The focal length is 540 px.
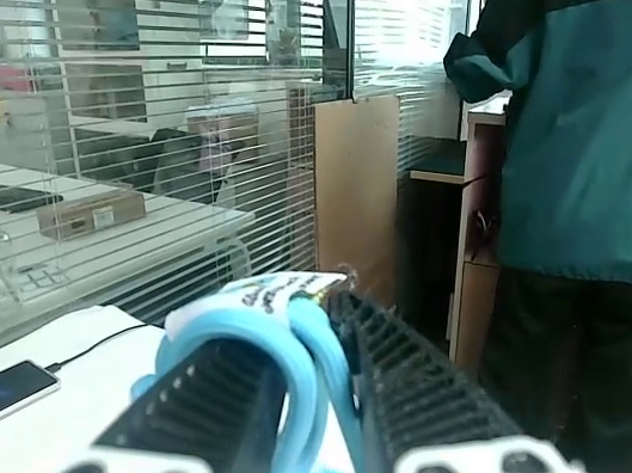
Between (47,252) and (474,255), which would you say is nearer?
(47,252)

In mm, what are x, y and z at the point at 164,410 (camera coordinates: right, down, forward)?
(-25, 29, 94)

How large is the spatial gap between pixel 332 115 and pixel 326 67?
0.385 feet

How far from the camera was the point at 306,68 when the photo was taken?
124.6cm

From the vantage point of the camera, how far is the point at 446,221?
6.056 ft

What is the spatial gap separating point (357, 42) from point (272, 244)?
0.571 meters

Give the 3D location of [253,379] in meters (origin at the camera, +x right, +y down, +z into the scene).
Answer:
(-0.012, 0.027, 0.104)

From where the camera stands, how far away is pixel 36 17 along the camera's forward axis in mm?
746

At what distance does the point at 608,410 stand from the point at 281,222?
788 millimetres

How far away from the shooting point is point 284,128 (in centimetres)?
120.7

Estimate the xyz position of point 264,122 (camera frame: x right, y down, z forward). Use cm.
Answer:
(-10.9, -24.4, 115.1)

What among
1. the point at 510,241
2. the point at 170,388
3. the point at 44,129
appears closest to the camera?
the point at 170,388

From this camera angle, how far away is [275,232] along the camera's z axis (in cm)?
123.9

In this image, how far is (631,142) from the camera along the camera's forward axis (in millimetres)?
884

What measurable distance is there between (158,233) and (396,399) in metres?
0.927

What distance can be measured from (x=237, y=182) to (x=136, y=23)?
354 mm

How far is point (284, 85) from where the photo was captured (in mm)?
1187

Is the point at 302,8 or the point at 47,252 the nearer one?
the point at 47,252

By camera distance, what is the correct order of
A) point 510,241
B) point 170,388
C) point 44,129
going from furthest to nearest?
1. point 510,241
2. point 44,129
3. point 170,388

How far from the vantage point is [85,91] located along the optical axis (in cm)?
81.8

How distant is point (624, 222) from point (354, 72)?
75.4 cm

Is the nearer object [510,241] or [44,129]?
[44,129]

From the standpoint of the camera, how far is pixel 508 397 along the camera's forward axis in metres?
1.177
